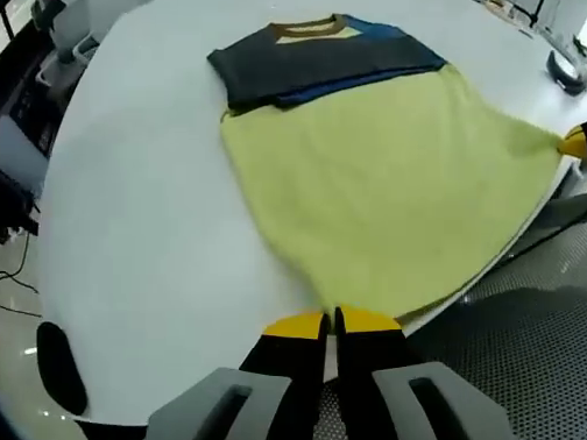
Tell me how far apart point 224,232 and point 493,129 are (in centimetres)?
34.6

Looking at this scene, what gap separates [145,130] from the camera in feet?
0.806

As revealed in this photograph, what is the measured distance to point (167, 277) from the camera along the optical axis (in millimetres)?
183

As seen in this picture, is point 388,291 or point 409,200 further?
point 409,200

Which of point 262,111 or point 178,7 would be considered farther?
point 178,7

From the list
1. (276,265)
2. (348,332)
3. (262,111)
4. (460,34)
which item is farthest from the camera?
(460,34)

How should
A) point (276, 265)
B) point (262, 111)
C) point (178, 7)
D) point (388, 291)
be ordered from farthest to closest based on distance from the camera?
1. point (178, 7)
2. point (262, 111)
3. point (276, 265)
4. point (388, 291)

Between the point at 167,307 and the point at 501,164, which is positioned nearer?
the point at 167,307

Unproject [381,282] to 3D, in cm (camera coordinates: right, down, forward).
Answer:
(6.2, 4.5, 16.5)

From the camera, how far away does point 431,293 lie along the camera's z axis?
157 mm

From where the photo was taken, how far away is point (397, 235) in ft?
0.584

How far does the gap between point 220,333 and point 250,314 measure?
2.9cm

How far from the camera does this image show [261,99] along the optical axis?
0.796 ft

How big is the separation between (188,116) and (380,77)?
0.241m

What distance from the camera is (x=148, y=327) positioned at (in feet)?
0.546

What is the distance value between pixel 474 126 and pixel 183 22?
601 mm

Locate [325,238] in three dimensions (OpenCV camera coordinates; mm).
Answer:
(24, 14, 187)

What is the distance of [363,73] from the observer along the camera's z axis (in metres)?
0.260

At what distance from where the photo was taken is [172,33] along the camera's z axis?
360mm

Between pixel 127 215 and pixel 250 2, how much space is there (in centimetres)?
53.3

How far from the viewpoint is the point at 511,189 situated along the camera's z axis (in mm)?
192

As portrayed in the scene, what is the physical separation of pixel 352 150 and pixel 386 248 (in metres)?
0.098

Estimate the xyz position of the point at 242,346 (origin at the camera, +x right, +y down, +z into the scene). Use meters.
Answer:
(-0.039, 0.093, 0.163)
